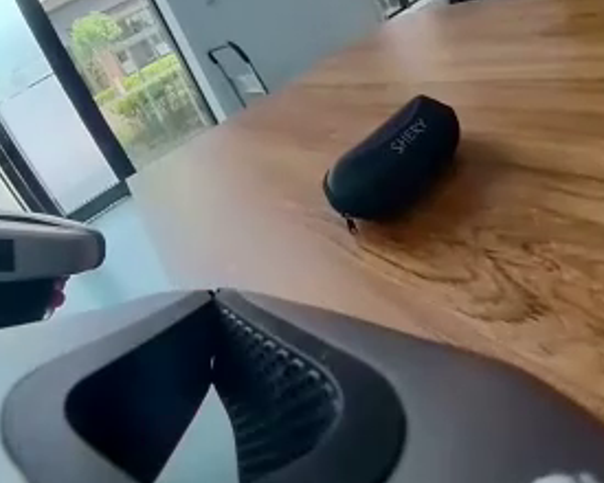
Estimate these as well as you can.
Is the spot at x=264, y=73 more in the foreground than the spot at x=383, y=51? -> no
Could you figure out which of the spot at x=128, y=284 and the spot at x=449, y=141 is farther away? -> spot at x=128, y=284
Camera-to-spot at x=71, y=165 range in centimetres? -> 228.2
Report the depth value at the spot at x=488, y=163. Use centimetres. -> 29.9
how far away is the spot at x=139, y=317 from the spot at x=264, y=73
Use centimetres. -> 282.3
Measure the spot at x=488, y=163 to the spot at x=449, y=141, straight line. Use centimetres. -> 4.2
Find the depth of the spot at x=139, y=317. Use centimetres. -> 8.6
